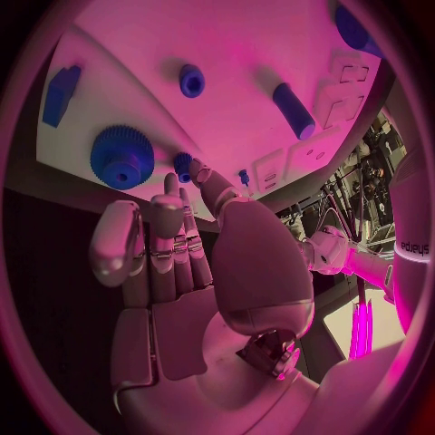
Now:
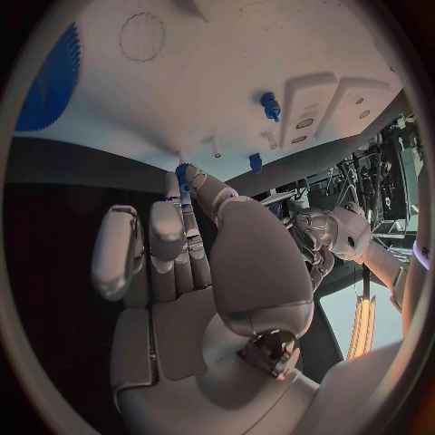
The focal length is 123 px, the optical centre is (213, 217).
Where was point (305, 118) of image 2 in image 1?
[269, 175]
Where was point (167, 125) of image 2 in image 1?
[187, 191]
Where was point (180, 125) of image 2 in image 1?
[194, 191]
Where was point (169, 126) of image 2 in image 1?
[188, 192]
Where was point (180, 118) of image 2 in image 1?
[195, 188]
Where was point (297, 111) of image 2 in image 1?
[262, 174]
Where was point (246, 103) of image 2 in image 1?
[230, 177]
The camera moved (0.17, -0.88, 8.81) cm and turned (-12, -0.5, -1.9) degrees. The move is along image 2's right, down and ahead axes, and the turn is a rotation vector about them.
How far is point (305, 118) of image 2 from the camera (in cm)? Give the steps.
Match in image 1: (269, 175)
Lens distortion: too large to triangulate
Estimated depth ≈ 9.8 cm
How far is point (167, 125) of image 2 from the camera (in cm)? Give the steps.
Match in image 1: (187, 191)
Lens distortion: too large to triangulate
Estimated depth ≈ 8.9 cm
